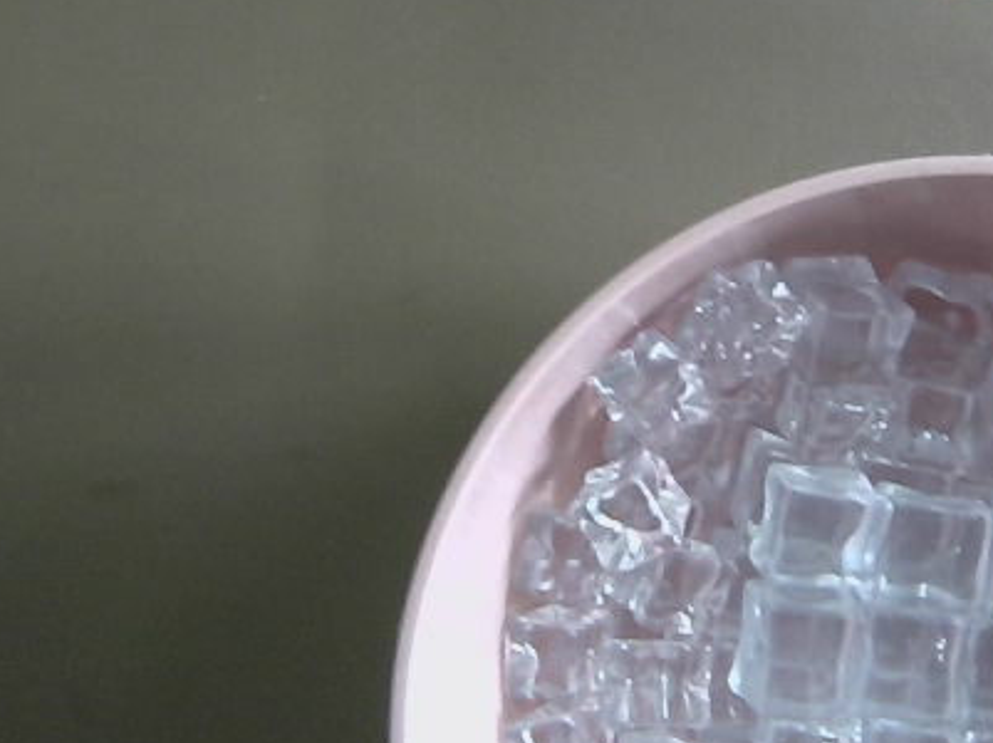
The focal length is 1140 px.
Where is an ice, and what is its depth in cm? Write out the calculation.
Location: (801, 657)
Endpoints: (794, 717), (807, 584)
Apparent size = sqrt((807 - 794)^2 + (717 - 584)^2) = 134 px
True size: about 2.8 cm
Distance = focal length * true size / apparent size = 1140 * 2.8 / 134 = 23.8 cm
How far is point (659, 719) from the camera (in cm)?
24.0
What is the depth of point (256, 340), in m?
0.293
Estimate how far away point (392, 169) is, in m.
0.295
